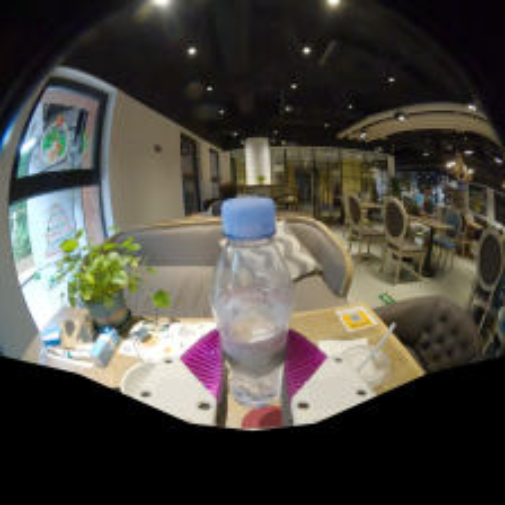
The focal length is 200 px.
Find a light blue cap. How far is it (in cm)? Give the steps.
Location: (249, 217)
Edge pixels: (247, 199), (247, 237)
Size in pixels = 237 − 199 = 38 px
Physical size ≈ 1.6 cm
Distance from the camera = focal length × physical size ÷ size in pixels = 200 × 1.6 ÷ 38 = 8.4 cm
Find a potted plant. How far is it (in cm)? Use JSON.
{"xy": [98, 278], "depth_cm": 37.1}
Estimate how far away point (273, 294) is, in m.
0.085
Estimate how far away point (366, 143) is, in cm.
472.6
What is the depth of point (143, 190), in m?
2.043
